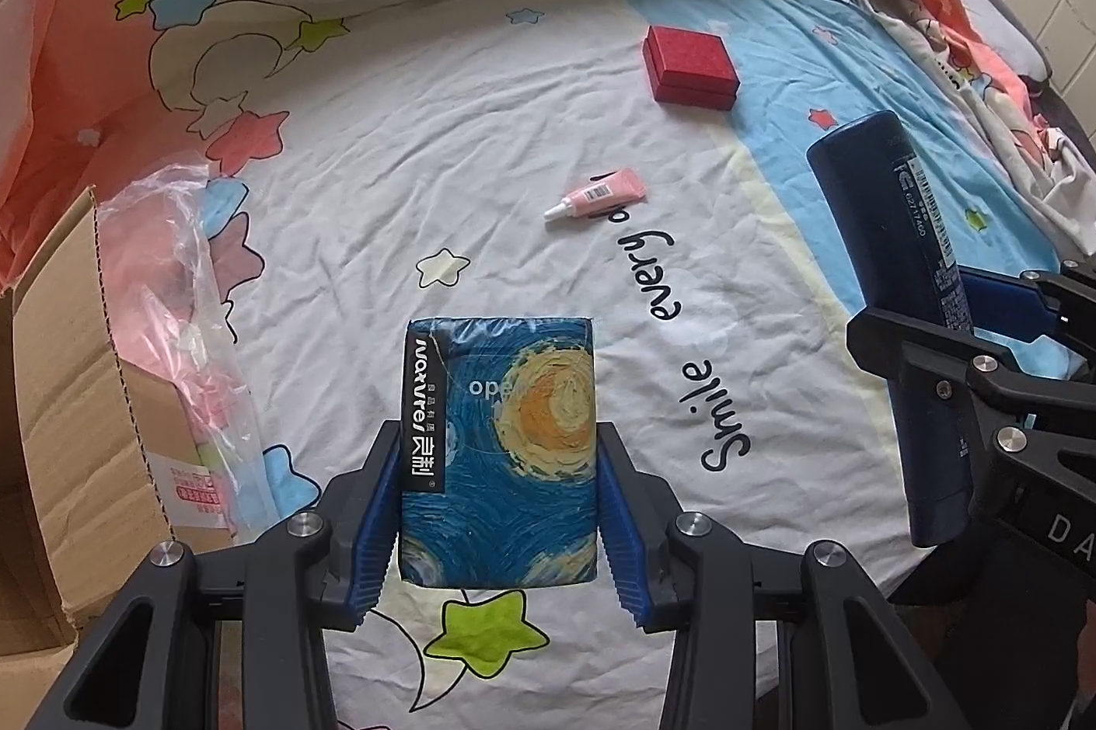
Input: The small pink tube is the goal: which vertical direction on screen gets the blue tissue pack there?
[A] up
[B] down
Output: A
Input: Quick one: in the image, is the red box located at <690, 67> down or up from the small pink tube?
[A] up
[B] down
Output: A
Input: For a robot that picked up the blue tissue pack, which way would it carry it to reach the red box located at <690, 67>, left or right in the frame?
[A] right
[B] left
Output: A
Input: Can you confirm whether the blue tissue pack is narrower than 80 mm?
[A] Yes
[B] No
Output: A
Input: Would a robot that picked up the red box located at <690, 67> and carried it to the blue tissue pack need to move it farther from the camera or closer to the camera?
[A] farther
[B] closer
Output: B
